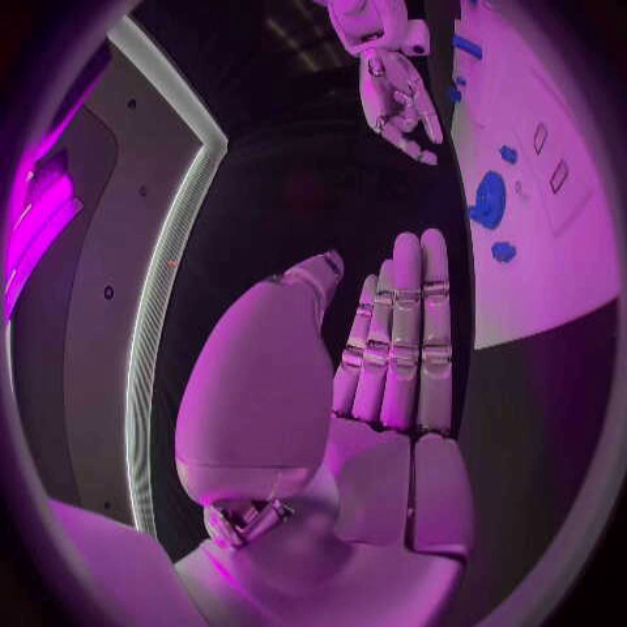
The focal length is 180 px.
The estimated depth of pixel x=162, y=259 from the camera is 39.9 inches.
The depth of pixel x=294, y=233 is 31.3 inches.
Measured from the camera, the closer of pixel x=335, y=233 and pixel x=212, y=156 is pixel x=335, y=233.
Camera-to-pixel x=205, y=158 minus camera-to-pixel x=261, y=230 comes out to 13.9 inches.
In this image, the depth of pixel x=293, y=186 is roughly 34.7 inches.
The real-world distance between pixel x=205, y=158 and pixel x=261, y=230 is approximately 46.0 inches.
